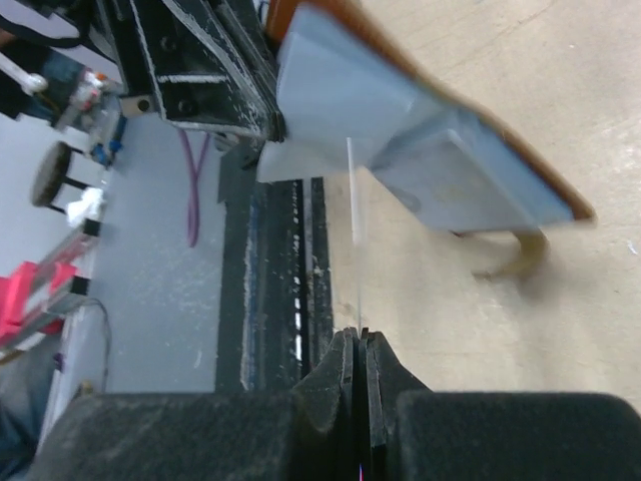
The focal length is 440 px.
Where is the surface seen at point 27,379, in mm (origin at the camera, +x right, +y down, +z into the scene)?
(-576, 275, 916)

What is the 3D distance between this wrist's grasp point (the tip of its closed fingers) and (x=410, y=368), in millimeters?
138

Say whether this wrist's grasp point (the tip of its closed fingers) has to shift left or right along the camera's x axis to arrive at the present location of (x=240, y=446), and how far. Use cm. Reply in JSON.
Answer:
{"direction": "left", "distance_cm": 1.9}

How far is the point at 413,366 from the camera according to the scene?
267 mm

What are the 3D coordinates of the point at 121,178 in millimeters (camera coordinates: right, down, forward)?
(-349, -109, 810)

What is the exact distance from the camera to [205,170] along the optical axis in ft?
1.837

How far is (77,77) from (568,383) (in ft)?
5.825

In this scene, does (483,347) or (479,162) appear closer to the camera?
(479,162)

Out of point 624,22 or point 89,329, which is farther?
point 89,329

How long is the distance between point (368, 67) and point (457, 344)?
0.165 m

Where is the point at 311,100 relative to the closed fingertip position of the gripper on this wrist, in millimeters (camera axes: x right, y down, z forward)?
(-17, -94, 33)

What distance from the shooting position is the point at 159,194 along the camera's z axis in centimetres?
65.1

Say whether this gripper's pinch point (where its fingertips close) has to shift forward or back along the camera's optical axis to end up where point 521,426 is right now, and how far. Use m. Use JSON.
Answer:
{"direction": "back", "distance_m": 0.115}

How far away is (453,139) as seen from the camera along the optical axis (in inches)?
6.67

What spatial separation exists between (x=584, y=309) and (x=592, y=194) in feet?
0.201

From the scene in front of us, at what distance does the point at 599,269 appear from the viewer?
20.3cm

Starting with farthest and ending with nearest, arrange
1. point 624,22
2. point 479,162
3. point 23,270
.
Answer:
point 23,270 > point 624,22 > point 479,162

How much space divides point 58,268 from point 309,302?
684 millimetres

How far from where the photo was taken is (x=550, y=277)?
220 millimetres

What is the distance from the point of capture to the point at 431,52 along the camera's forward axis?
338 millimetres

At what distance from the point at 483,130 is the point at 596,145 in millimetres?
100

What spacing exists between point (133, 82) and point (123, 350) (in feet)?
1.442

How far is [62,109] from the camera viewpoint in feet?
5.366

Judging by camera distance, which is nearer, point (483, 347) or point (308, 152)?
point (308, 152)

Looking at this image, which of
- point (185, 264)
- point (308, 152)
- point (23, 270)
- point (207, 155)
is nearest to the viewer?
point (308, 152)

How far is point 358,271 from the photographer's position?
328mm

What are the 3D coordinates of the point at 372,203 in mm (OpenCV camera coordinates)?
(41, -28, 337)
